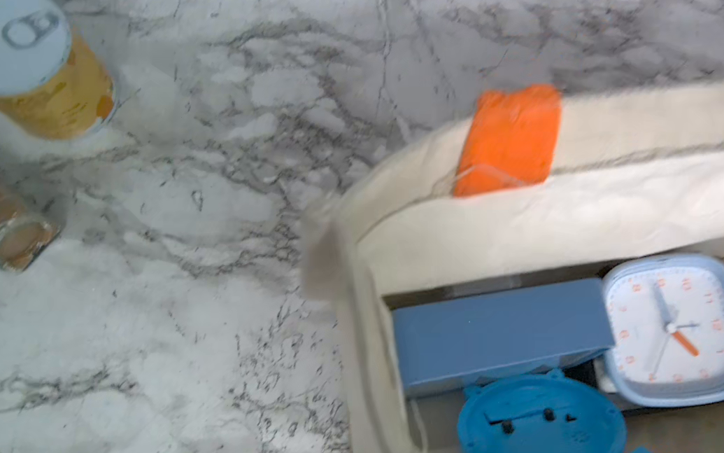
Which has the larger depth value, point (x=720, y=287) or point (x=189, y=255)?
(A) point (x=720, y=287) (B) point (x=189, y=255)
(B) point (x=189, y=255)
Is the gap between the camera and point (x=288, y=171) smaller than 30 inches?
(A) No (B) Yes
(B) Yes
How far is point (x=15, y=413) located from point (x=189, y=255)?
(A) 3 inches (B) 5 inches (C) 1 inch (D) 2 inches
(B) 5 inches
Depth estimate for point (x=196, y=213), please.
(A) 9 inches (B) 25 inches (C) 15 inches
(C) 15 inches
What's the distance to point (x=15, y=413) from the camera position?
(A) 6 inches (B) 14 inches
(B) 14 inches
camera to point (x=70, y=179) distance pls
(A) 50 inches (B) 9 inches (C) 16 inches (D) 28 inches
(C) 16 inches
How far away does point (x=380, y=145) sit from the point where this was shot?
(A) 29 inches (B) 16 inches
(B) 16 inches
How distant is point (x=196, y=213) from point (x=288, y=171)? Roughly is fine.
3 inches
